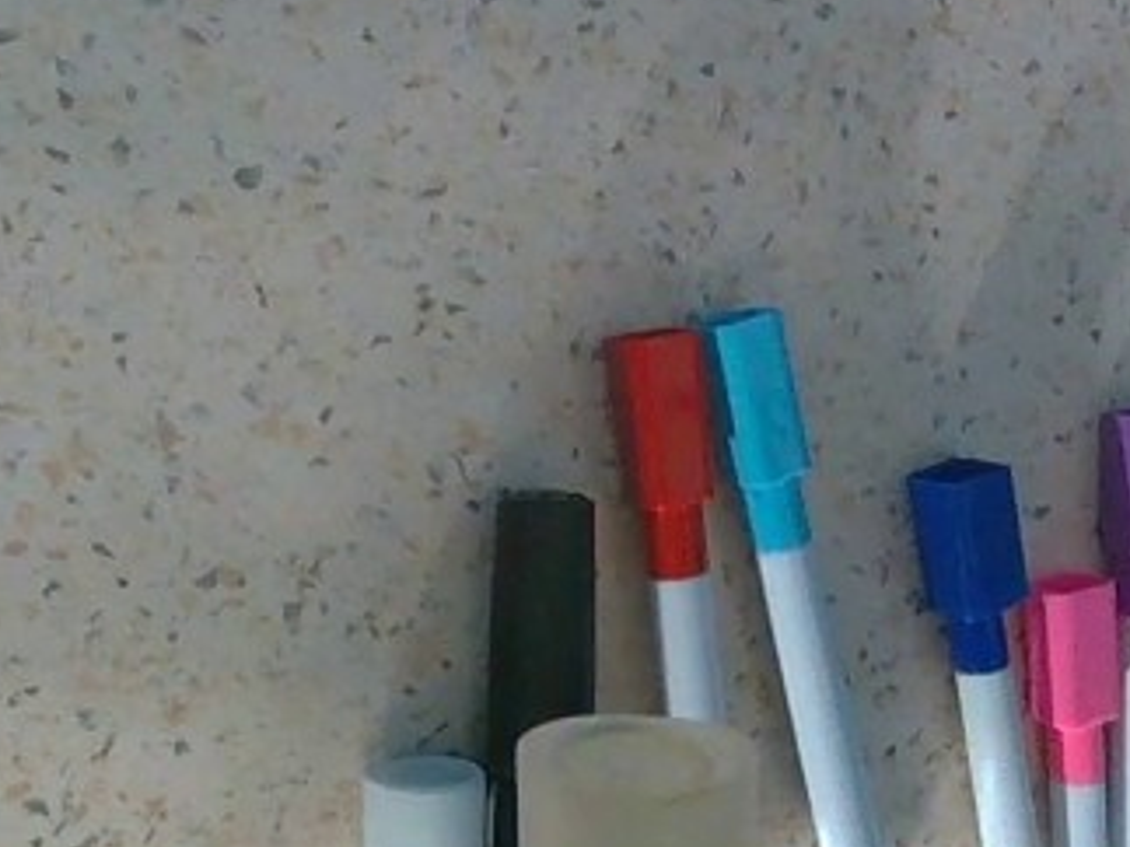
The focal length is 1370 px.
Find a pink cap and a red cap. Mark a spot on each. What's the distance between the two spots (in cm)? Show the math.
Pink cap: pixel (1072, 638), depth ~ 22.4 cm
Red cap: pixel (659, 369), depth ~ 18.6 cm
Difference in the image plane ~ 8.0 cm
Depth difference = 22.4 - 18.6 = 3.8 cm
Distance = sqrt(difference in the image plane**2 + depth difference**2) = sqrt(8.0**2 + 3.8**2) = 8.9 cm
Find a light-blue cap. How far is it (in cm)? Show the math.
Position in the image: (760, 400)
Edge pixels: (741, 313), (788, 547)
Size in pixels = sqrt((788 - 741)**2 + (547 - 313)**2) = 239 px
Physical size ~ 3.5 cm
Depth = focal length * physical size / size in pixels = 1370 * 3.5 / 239 = 20.1 cm
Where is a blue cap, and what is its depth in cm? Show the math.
Position in the image: (960, 498)
Edge pixels: (956, 458), (991, 669)
Size in pixels = sqrt((991 - 956)**2 + (669 - 458)**2) = 214 px
Physical size ~ 3.4 cm
Depth = focal length * physical size / size in pixels = 1370 * 3.4 / 214 = 21.8 cm
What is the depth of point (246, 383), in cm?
17.6
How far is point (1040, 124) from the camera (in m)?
0.219
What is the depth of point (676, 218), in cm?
19.7
